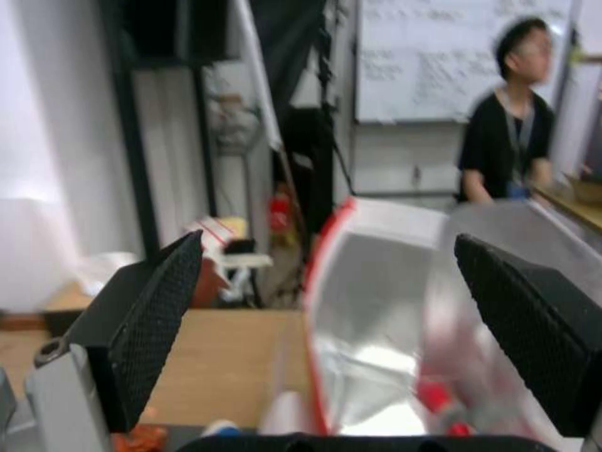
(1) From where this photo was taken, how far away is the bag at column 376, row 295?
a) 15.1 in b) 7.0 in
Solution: a)
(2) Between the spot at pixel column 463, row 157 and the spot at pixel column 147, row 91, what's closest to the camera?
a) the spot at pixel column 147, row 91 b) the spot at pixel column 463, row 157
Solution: a)
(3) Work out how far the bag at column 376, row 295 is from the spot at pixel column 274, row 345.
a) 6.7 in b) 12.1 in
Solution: b)
